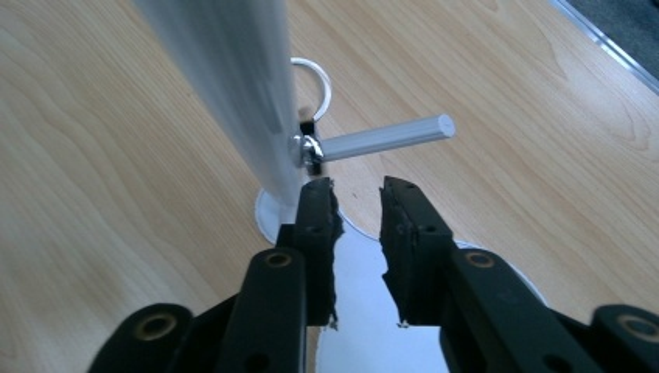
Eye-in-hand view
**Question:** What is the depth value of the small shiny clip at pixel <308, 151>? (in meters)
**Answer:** around 0.100 meters

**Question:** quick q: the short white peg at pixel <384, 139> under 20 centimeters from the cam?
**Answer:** yes

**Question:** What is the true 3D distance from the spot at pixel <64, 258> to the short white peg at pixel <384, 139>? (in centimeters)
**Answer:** around 26.4 centimeters

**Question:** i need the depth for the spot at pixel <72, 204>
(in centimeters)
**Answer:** around 25.5 centimeters

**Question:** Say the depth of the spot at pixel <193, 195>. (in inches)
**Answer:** around 10.2 inches

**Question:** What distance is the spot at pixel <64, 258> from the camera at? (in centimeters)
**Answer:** around 24.7 centimeters

